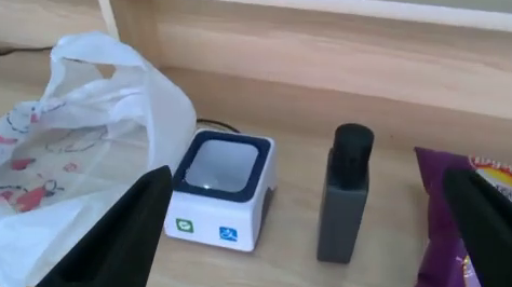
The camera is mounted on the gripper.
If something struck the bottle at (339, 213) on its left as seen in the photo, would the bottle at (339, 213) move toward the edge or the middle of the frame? the edge
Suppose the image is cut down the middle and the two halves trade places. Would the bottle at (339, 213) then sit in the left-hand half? yes
